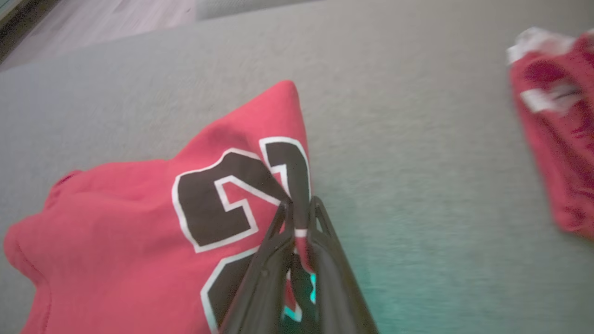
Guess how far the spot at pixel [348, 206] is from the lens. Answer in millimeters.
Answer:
Approx. 150mm.
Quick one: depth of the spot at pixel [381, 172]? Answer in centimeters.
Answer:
Approx. 15.7cm.
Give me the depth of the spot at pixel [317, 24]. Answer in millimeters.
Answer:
Approx. 263mm.
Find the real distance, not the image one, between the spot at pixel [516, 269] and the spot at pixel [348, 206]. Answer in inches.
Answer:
Approx. 3.9in.
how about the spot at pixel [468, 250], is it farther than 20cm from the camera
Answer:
No.
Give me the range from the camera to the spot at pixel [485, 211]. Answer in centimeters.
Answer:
Approx. 13.8cm.
